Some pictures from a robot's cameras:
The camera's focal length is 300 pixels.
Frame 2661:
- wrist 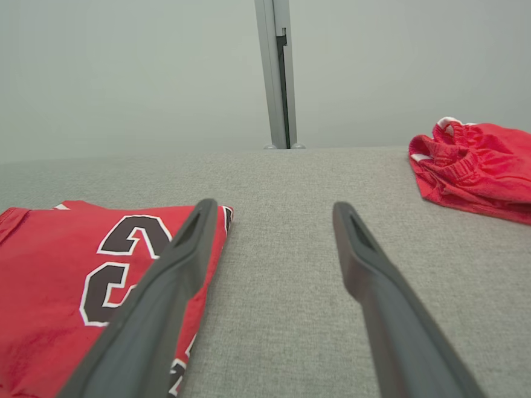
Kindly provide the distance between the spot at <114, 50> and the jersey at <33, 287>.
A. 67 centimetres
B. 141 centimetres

A

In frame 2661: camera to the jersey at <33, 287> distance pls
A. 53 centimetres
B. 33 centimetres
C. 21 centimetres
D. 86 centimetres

C

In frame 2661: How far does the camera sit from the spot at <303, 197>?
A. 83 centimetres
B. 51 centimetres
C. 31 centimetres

C

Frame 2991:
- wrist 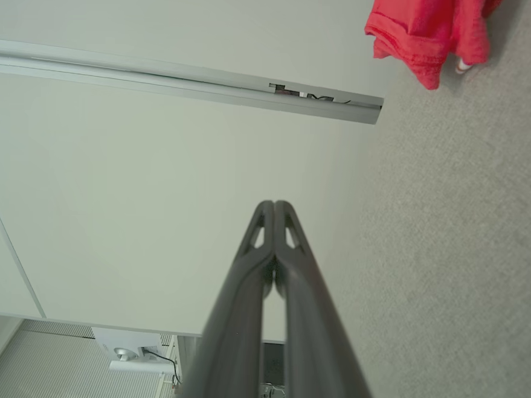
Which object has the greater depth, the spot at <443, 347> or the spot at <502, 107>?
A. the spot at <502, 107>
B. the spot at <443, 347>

B

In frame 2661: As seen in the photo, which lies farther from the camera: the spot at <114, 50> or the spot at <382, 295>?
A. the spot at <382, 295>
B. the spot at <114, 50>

B

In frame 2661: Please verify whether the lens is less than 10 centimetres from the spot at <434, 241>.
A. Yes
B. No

B

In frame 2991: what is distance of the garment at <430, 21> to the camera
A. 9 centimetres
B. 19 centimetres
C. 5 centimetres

B

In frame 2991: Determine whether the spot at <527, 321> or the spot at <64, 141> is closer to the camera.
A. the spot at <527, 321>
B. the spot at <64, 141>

A

